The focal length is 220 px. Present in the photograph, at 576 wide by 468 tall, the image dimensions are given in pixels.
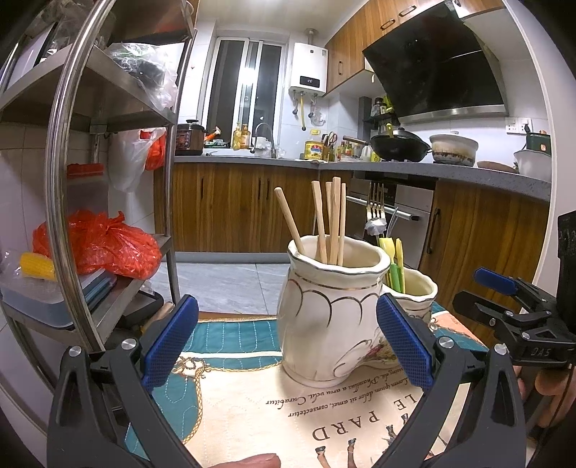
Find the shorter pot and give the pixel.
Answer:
(414, 295)

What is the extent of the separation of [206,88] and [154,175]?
3.761 ft

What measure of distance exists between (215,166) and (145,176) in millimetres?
488

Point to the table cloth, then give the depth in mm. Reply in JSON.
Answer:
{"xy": [252, 396], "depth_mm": 161}

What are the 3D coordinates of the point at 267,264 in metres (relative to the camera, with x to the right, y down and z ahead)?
(-0.134, 0.216, 1.688)

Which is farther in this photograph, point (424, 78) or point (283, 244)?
point (283, 244)

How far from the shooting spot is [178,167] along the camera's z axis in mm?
1345

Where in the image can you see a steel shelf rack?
[61,180]

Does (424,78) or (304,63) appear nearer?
(424,78)

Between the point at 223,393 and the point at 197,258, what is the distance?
153.0 centimetres

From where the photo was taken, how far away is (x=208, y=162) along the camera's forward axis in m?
1.39

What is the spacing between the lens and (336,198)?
20.8cm

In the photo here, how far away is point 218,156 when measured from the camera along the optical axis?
4.534 ft

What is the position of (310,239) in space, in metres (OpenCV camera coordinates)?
(0.024, 0.003, 0.204)

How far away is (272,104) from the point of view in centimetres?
197.5

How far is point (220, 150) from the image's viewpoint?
6.181 ft

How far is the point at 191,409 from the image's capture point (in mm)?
133

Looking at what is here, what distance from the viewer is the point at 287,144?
1992 mm

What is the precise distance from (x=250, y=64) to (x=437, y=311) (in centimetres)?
250.3
